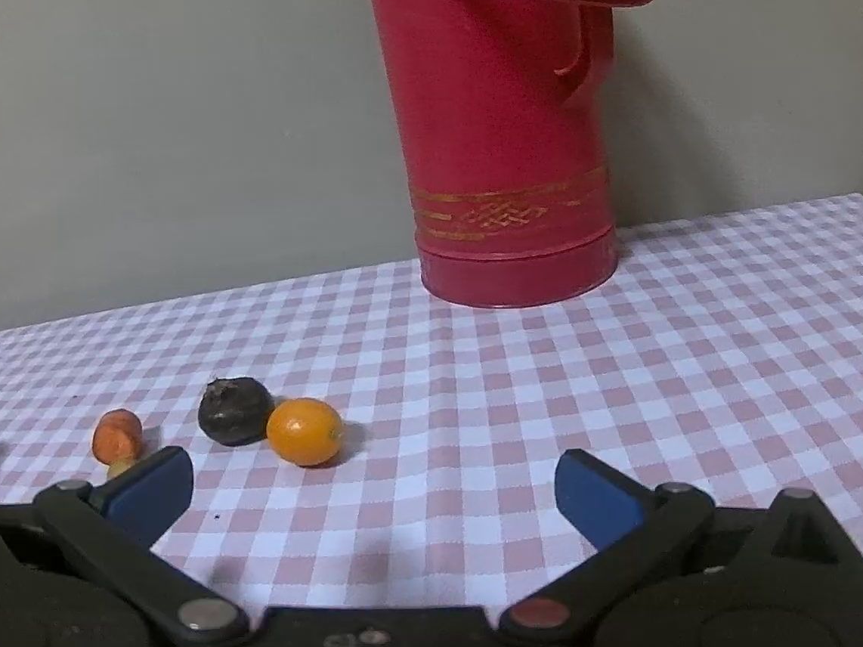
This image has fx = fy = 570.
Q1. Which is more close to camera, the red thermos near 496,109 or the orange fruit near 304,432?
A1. the orange fruit

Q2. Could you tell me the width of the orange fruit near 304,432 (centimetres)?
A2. 3.7 centimetres

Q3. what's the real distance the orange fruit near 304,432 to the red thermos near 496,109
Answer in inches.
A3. 8.5 inches

